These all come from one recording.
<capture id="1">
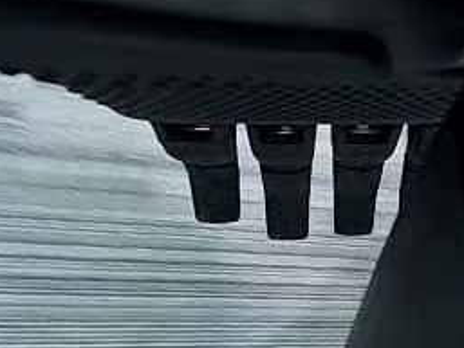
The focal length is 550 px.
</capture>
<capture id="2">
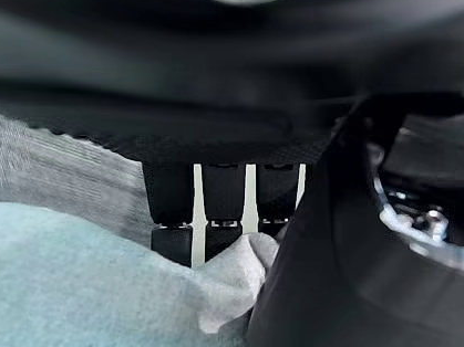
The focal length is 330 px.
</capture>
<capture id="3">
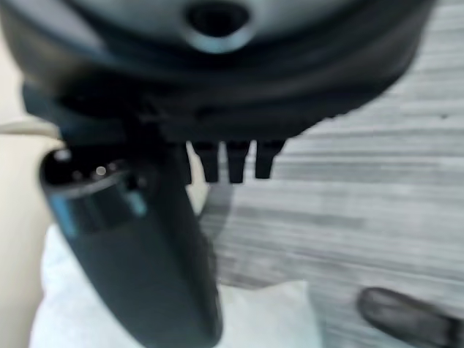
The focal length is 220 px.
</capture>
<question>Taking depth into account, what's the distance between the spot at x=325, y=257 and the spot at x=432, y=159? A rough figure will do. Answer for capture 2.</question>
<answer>Roughly 3 centimeters.</answer>
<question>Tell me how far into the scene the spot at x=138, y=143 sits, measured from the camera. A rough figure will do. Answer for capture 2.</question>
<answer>Estimated at 8 centimeters.</answer>
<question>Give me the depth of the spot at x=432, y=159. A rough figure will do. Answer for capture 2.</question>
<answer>It's 6 centimeters away.</answer>
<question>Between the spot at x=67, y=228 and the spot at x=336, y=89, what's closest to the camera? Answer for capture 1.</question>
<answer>The nearer one is the spot at x=336, y=89.</answer>
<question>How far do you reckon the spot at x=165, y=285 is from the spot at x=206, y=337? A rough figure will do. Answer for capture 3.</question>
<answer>approx 4 centimeters</answer>
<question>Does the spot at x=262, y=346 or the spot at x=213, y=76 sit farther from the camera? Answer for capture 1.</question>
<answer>the spot at x=262, y=346</answer>
